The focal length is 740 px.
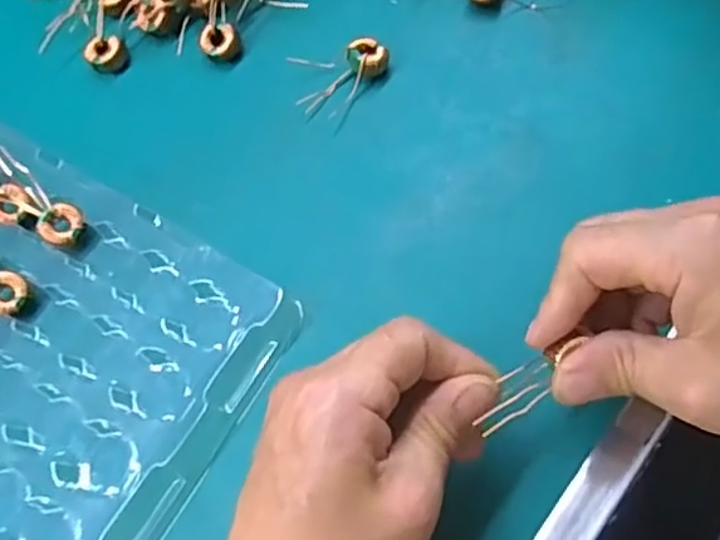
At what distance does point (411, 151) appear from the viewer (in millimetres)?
385

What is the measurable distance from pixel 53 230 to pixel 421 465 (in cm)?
22.6

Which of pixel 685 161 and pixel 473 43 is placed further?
pixel 473 43

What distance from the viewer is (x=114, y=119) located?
1.378ft

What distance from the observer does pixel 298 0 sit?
42.9cm

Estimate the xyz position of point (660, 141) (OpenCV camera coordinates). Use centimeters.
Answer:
(15.1, -6.5, 35.9)

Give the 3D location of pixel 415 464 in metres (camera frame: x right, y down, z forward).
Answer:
(0.020, 0.068, 0.262)

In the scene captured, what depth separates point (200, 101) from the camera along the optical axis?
0.414 meters

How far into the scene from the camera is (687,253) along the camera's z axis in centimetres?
22.9

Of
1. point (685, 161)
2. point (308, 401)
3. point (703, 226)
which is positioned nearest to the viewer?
point (703, 226)

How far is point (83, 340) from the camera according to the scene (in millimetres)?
371

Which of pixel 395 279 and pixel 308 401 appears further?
pixel 395 279

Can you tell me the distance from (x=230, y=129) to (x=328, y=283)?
0.347ft

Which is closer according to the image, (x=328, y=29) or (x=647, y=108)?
(x=647, y=108)

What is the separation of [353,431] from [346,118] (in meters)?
0.200

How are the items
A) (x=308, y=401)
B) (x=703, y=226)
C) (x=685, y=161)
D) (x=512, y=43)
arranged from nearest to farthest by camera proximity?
(x=703, y=226) → (x=308, y=401) → (x=685, y=161) → (x=512, y=43)

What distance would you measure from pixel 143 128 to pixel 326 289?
0.146 meters

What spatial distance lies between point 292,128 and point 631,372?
0.223 meters

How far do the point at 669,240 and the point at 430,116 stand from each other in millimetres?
185

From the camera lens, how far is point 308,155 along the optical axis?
390 mm

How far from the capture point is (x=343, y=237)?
37.2cm

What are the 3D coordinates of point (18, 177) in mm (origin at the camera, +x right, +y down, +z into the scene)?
(-172, -47, 387)

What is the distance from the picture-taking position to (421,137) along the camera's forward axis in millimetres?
387
